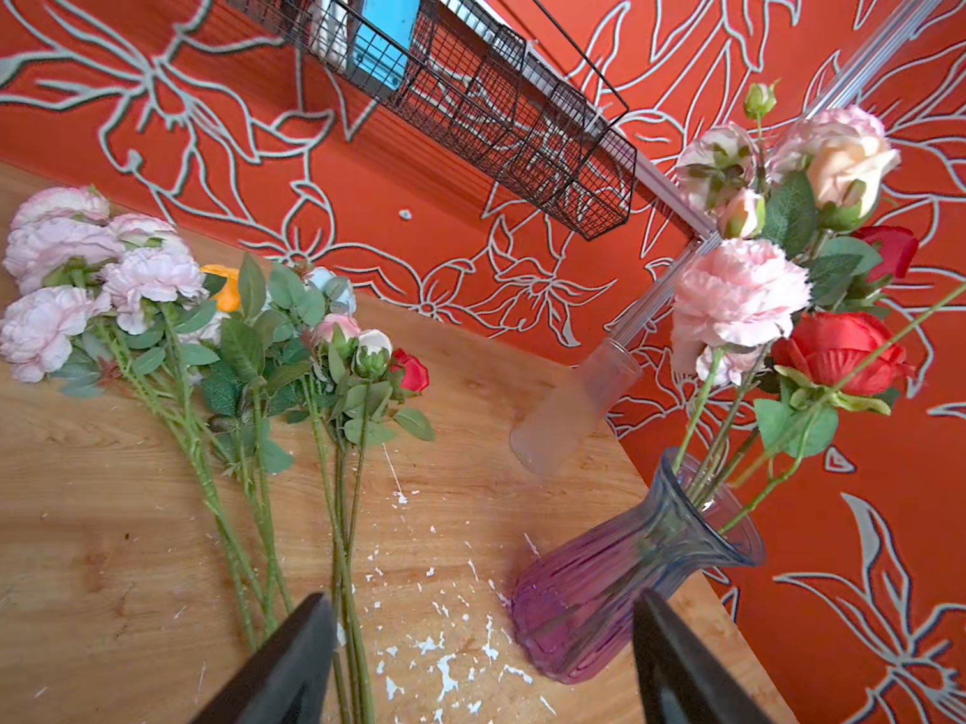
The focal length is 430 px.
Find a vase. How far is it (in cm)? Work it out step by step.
Position in the image: (581, 585)
Edge pixels: (517, 638), (732, 494)
Span in pixels = sqrt((732 - 517)**2 + (638 - 494)**2) = 259 px
True span ~ 23.2 cm
Depth = focal length * true span / span in pixels = 430 * 23.2 / 259 = 38.5 cm
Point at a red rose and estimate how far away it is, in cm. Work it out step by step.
Position in the image: (415, 381)
Edge pixels: (397, 348), (421, 390)
Span in pixels = sqrt((421 - 397)**2 + (390 - 348)**2) = 48 px
True span ~ 6.0 cm
Depth = focal length * true span / span in pixels = 430 * 6.0 / 48 = 53.8 cm
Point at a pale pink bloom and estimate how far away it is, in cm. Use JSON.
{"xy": [50, 314], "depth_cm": 31.1}
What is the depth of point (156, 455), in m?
0.34
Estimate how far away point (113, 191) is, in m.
0.53
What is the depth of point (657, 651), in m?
0.08
